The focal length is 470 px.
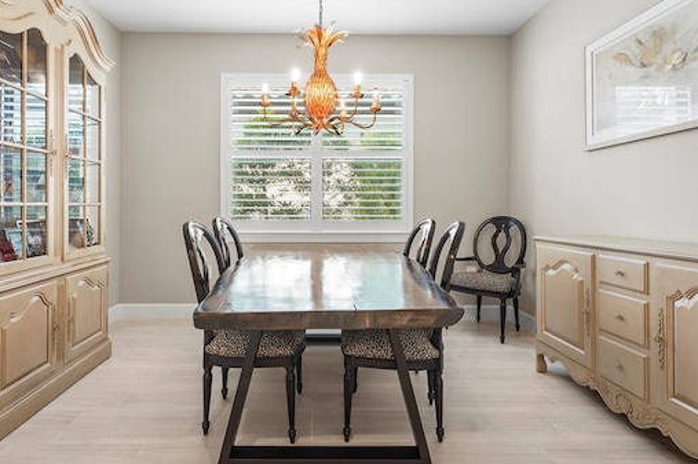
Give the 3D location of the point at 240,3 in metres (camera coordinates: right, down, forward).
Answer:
(-0.88, -1.84, 3.71)

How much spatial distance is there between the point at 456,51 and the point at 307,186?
192cm

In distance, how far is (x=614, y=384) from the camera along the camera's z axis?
2408 mm

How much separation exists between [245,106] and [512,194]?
268 cm

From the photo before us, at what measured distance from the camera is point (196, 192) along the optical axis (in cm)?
440

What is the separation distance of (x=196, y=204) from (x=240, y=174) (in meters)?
0.51

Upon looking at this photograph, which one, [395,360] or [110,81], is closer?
[395,360]

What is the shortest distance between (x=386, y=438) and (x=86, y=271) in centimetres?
209

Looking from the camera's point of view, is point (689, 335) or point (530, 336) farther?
point (530, 336)

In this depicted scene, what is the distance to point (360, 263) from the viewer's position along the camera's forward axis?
8.80ft

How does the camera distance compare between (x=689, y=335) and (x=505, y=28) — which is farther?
(x=505, y=28)

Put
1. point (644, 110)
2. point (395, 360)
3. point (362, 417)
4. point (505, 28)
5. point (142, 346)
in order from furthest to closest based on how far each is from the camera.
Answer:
point (505, 28)
point (142, 346)
point (644, 110)
point (362, 417)
point (395, 360)

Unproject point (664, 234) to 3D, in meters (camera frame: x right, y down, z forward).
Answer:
(1.69, 0.01, 2.67)

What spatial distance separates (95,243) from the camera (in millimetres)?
3124

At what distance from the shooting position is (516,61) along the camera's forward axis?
14.7 feet

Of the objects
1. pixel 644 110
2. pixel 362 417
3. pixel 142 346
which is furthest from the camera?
pixel 142 346

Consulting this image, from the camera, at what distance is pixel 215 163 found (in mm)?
4409

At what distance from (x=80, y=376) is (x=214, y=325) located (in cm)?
192

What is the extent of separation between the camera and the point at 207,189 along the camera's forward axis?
174 inches

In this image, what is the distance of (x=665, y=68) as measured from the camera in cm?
264

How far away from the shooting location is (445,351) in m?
3.53

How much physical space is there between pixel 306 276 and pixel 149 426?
3.48ft

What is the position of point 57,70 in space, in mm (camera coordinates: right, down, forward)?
(-1686, -931, 2598)
